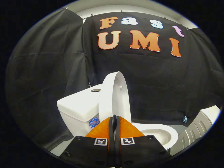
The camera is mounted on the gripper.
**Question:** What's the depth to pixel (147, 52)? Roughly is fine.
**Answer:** About 80 cm.

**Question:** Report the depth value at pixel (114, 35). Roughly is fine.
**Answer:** Around 85 cm.

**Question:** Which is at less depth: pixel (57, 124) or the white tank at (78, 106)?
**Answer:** I'd say the white tank at (78, 106).

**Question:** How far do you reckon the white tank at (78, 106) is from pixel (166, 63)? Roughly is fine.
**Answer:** approx 104 cm

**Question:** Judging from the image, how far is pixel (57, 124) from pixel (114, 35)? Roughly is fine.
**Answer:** I get 157 cm.

